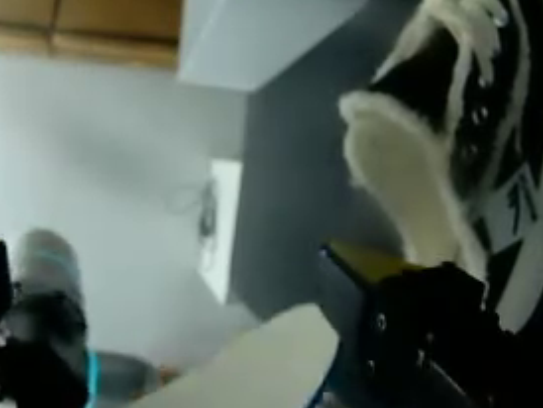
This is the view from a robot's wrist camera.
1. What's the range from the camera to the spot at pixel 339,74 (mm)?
442 mm.
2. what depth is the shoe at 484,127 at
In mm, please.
167 mm.
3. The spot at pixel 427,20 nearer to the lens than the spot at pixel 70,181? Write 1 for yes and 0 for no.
1
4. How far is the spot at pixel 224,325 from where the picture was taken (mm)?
1686 mm.
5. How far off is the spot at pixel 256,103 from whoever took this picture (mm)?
712 mm.
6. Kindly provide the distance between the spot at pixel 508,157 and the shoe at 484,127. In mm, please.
22 mm.
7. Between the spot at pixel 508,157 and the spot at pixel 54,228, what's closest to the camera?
The spot at pixel 508,157.
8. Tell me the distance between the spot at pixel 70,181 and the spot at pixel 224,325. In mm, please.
843 mm.
